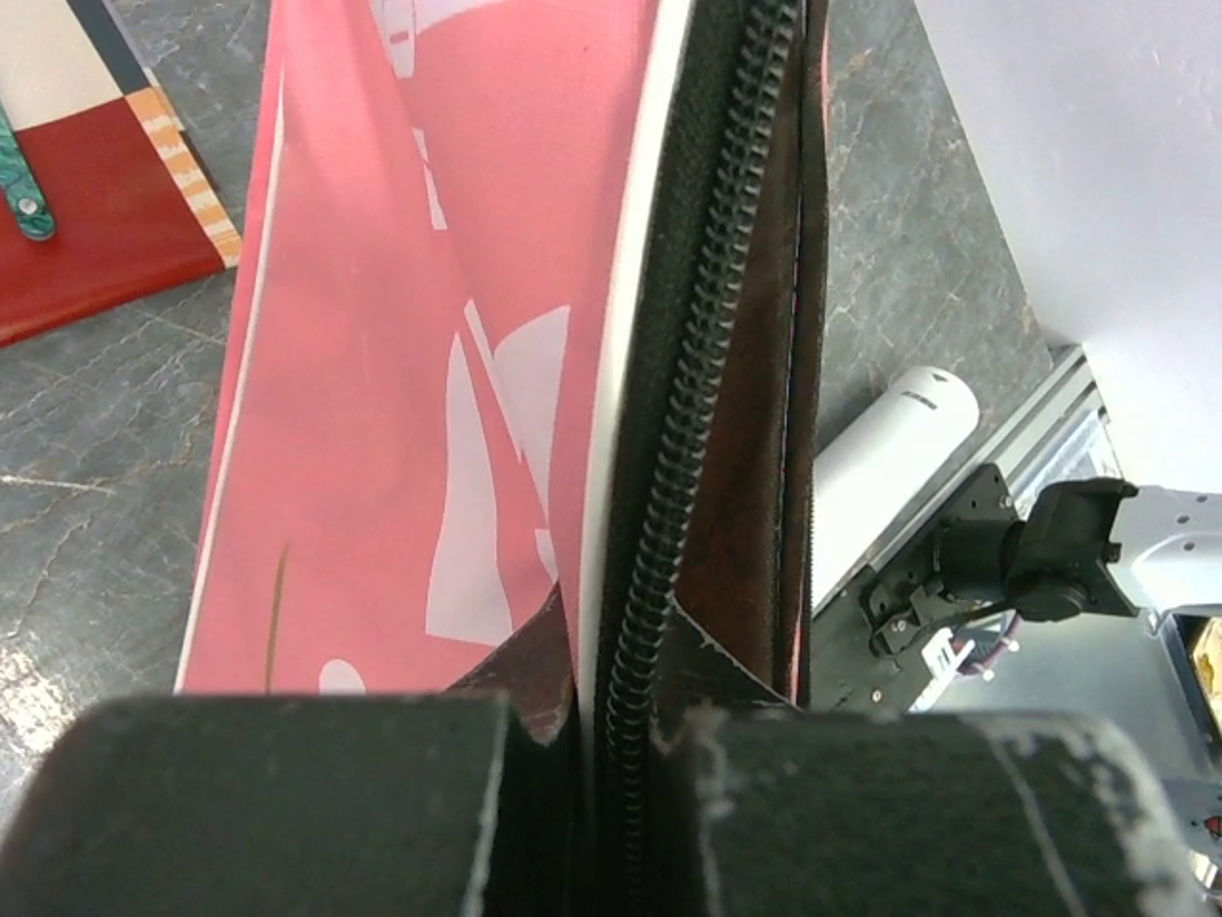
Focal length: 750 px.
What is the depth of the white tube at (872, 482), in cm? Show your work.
Actual span ~ 6.3 cm
Opposite edges: (829, 445), (901, 507)
Apparent span = sqrt((901 - 829)**2 + (507 - 445)**2) = 95 px
Depth = focal length * actual span / apparent span = 750 * 6.3 / 95 = 49.7 cm
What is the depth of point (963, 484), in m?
0.617
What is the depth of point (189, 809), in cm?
3.1
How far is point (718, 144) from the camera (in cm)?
7.6
